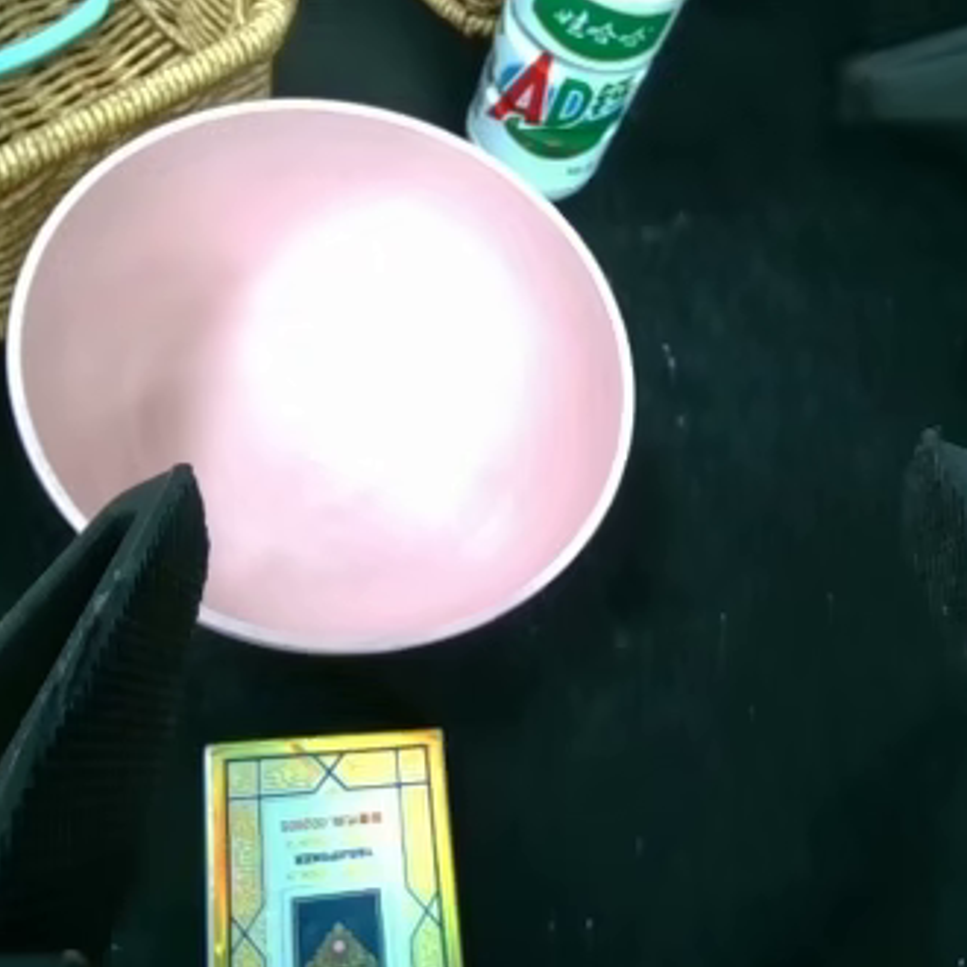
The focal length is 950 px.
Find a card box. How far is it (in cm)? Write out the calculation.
Position in the image: (326, 889)
Opposite edges: (205, 894), (453, 877)
Apparent span = √((453 - 205)² + (894 - 877)²) = 249 px
Actual span ≈ 6.0 cm
Distance from the camera = focal length × actual span / apparent span = 950 × 6.0 / 249 = 22.9 cm
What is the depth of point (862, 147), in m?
0.404
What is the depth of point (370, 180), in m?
0.269
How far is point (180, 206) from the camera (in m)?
0.252
